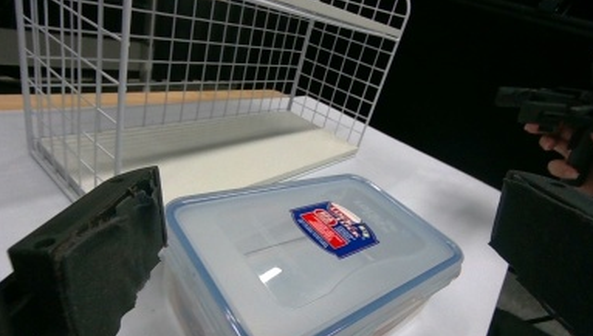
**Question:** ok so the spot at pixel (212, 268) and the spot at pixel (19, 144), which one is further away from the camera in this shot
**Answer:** the spot at pixel (19, 144)

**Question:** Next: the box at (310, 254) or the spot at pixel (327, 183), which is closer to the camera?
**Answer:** the box at (310, 254)

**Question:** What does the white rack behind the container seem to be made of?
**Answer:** It looks like white-coated metal wire.

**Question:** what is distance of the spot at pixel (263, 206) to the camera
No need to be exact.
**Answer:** 9 inches

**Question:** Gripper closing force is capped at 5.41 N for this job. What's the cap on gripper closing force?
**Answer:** 5.41 N

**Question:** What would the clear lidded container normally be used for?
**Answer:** It's normally used for storing food.

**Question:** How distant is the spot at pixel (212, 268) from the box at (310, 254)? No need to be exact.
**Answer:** 2 inches

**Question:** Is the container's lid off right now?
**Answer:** No, the lid is on the container.

